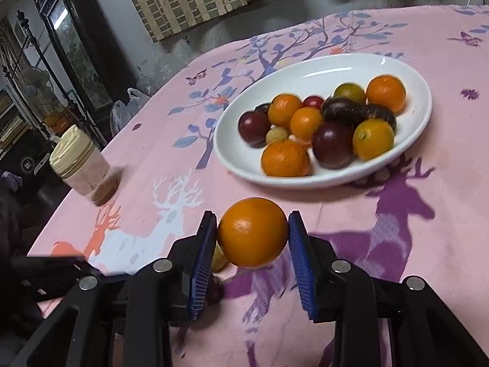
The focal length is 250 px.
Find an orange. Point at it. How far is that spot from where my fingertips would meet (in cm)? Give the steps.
Where the fingertips would meet: at (254, 224), depth ≈ 12.9 cm
Orange: at (252, 232), depth ≈ 11.0 cm
Ahead = object depth − fingertip depth = 11.0 − 12.9 = -1.9 cm
Right of the fingertips ≈ -0.1 cm
Down from the fingertips ≈ -0.1 cm
Straight-line distance = √(ahead² + right² + down²) = √((-1.9)² + (-0.1)² + (-0.1)²) = 1.9 cm
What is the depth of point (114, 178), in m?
0.382
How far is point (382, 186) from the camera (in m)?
0.194
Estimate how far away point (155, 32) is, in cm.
120.7
